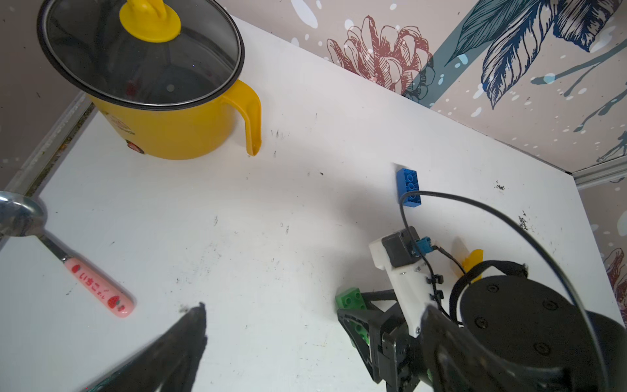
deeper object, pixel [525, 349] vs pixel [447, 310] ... Pixel [447, 310]
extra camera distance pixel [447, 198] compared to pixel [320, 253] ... 12.8 cm
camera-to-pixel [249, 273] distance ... 28.8 cm
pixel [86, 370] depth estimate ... 21.3 cm
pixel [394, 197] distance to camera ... 41.2 cm
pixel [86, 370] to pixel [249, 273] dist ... 16.9 cm
